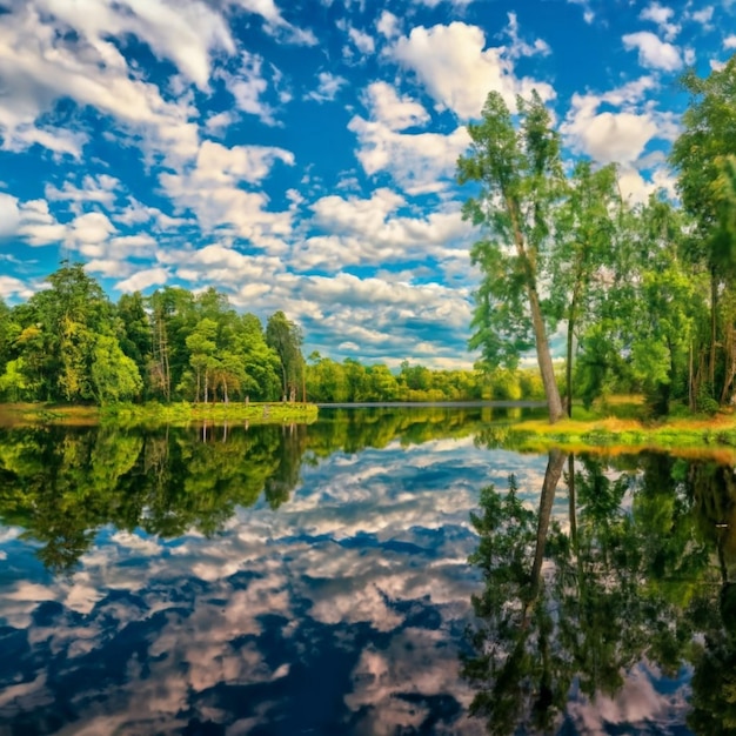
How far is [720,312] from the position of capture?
2716 centimetres

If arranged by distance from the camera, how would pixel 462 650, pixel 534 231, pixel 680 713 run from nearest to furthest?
pixel 680 713, pixel 462 650, pixel 534 231

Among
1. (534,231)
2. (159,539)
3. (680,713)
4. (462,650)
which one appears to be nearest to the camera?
(680,713)

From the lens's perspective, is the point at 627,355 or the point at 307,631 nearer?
the point at 307,631

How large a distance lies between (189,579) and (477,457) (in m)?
15.1

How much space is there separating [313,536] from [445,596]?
360 cm

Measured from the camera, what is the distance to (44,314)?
59.7 m

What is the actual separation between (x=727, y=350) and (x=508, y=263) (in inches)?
462

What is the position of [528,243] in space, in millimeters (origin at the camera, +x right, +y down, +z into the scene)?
(8627, -6667, 28375)

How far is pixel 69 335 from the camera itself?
187 ft

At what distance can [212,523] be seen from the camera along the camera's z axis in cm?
1038

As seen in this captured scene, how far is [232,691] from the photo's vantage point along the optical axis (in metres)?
4.50

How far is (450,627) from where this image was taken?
225 inches

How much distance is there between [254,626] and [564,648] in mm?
3227

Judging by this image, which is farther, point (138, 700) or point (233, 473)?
point (233, 473)

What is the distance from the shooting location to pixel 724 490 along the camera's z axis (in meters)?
12.4

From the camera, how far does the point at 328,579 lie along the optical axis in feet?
24.1

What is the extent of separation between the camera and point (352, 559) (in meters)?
8.27

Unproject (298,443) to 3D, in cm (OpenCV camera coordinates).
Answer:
(-372, 403, 2806)

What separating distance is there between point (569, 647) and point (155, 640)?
164 inches

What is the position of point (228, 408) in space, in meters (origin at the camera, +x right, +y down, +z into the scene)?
(-17.06, 4.97, 64.62)

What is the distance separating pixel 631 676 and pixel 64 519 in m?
10.6

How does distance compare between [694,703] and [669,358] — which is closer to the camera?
[694,703]
